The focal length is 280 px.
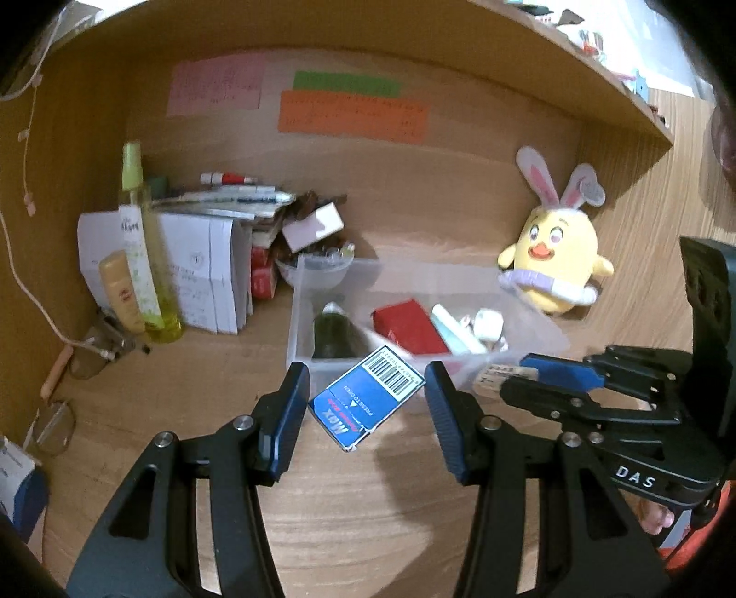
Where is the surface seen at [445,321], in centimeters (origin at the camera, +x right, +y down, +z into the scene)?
(9.6, 3.0, 34.2)

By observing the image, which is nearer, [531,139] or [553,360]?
[553,360]

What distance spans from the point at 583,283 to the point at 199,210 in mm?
523

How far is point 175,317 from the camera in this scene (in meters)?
0.272

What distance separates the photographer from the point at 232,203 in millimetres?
267

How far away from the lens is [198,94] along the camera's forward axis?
269 millimetres

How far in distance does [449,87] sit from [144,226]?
1.408ft

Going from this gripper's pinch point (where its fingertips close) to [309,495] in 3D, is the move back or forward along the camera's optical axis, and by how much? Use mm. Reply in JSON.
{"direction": "forward", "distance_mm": 32}

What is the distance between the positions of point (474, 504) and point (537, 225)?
0.405 meters

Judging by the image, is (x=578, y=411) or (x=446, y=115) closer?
(x=578, y=411)

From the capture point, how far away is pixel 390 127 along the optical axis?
1.152 feet

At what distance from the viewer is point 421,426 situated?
0.746 ft

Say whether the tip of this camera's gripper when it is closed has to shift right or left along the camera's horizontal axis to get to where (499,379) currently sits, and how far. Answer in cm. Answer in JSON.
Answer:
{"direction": "right", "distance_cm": 8.3}

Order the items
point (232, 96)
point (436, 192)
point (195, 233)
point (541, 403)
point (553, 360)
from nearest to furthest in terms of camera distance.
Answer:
point (541, 403), point (553, 360), point (195, 233), point (232, 96), point (436, 192)

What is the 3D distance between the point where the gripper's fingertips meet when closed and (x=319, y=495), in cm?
11.8

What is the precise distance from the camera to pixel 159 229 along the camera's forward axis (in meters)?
0.225

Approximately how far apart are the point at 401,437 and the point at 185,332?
26.6 centimetres

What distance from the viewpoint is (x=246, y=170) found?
0.349 metres

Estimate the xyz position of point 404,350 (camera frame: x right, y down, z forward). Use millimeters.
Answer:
(37, 54, 281)

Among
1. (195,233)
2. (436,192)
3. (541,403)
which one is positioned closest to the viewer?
(541,403)

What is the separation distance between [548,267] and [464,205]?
0.558 ft

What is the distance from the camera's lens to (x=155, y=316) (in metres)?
0.243

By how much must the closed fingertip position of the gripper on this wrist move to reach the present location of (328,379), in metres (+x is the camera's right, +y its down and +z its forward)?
(-0.026, 0.020, 0.052)

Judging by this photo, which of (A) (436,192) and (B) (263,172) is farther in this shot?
(A) (436,192)

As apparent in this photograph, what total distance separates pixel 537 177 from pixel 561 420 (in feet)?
1.399

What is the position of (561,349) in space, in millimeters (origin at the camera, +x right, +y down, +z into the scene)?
(185, 50, 221)

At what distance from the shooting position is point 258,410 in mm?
85
